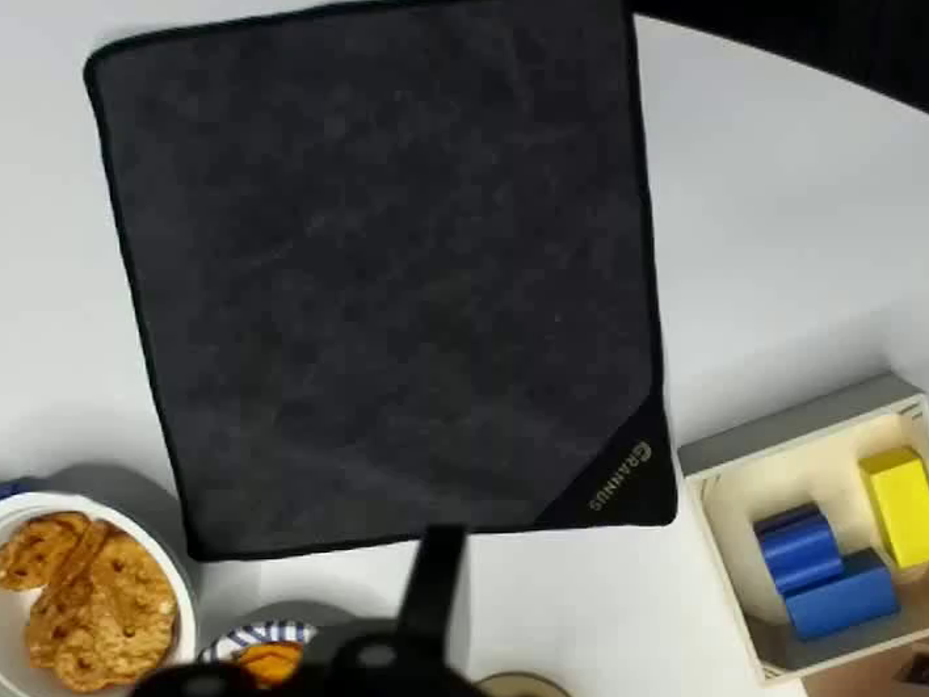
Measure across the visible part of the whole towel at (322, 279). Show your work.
Real size ≈ 31.0 cm
Edge pixels: (132, 297), (652, 249)
Apparent size = sqrt((652 - 132)^2 + (297 - 249)^2) = 522 px
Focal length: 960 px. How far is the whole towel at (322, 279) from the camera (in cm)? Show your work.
Depth = focal length * real size / apparent size = 960 * 31.0 / 522 = 57.0 cm
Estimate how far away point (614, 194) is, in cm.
54.1
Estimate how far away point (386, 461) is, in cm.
59.1
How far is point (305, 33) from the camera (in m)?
0.53
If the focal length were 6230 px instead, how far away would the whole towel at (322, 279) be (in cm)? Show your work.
Depth = focal length * real size / apparent size = 6230 * 31.0 / 522 = 370.0 cm
